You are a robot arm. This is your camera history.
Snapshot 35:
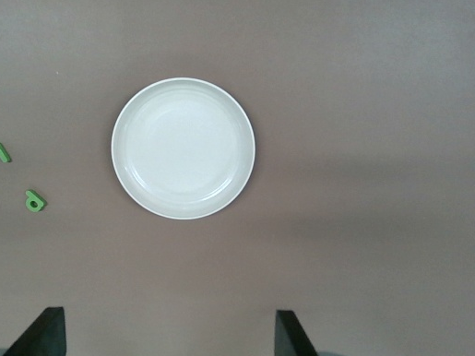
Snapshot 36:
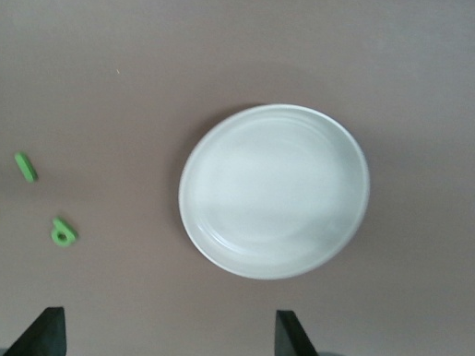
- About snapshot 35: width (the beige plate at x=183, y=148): 7.9 inches
